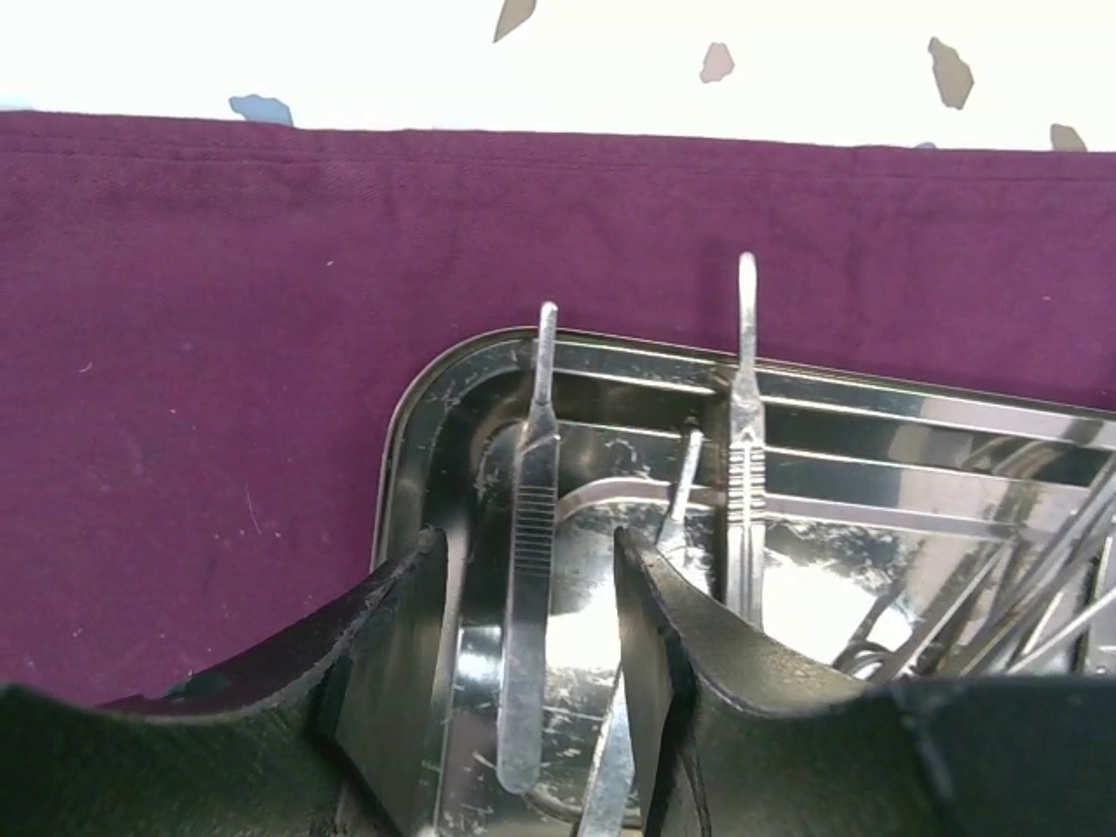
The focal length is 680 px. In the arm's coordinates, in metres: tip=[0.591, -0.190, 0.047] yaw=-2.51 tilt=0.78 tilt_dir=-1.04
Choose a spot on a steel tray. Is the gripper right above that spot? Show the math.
Steel tray: at (405, 435)
Where the gripper would land: (527, 515)
Offset right in the picture ≈ -0.030 m
Offset up in the picture ≈ 0.020 m
Picture right, in the arm's axes = (cos(yaw), sin(yaw)) = (cos(-2.51), sin(-2.51)) = (-0.807, -0.590)
Picture up, in the arm's axes = (-sin(yaw), cos(yaw)) = (0.590, -0.807)
Move = offset right · picture right + offset up · picture up = -0.030 · (-0.807, -0.590) + 0.020 · (0.590, -0.807) = (0.036, 0.002) m
Target = tip + move = (0.591, -0.190) + (0.036, 0.002) = (0.627, -0.188) m
Distance to move = √(0.036² + 0.002²) = 0.036 m
Lined up (within 0.02 m)? 0.036 ≥ 0.02, so no
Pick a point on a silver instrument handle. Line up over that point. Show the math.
Silver instrument handle: at (543, 375)
Where the gripper would land: (527, 515)
Offset right in the picture ≈ 0.004 m
Offset up in the picture ≈ 0.034 m
Picture right, in the arm's axes = (cos(yaw), sin(yaw)) = (cos(-2.51), sin(-2.51)) = (-0.807, -0.590)
Picture up, in the arm's axes = (-sin(yaw), cos(yaw)) = (0.590, -0.807)
Move = offset right · picture right + offset up · picture up = 0.004 · (-0.807, -0.590) + 0.034 · (0.590, -0.807) = (0.017, -0.030) m
Target = tip + move = (0.591, -0.190) + (0.017, -0.030) = (0.608, -0.220) m
Distance to move = √(0.017² + (-0.030)²) = 0.034 m
Lined up already (within 0.02 m)? 0.034 ≥ 0.02, so no
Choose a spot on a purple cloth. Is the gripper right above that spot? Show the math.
Purple cloth: at (208, 349)
Where the gripper would land: (527, 515)
Offset right in the picture ≈ -0.076 m
Offset up in the picture ≈ 0.041 m
Picture right, in the arm's axes = (cos(yaw), sin(yaw)) = (cos(-2.51), sin(-2.51)) = (-0.807, -0.590)
Picture up, in the arm's axes = (-sin(yaw), cos(yaw)) = (0.590, -0.807)
Move = offset right · picture right + offset up · picture up = -0.076 · (-0.807, -0.590) + 0.041 · (0.590, -0.807) = (0.086, 0.012) m
Target = tip + move = (0.591, -0.190) + (0.086, 0.012) = (0.677, -0.178) m
Distance to move = √(0.086² + 0.012²) = 0.087 m
Lined up (within 0.02 m)? 0.087 ≥ 0.02, so no
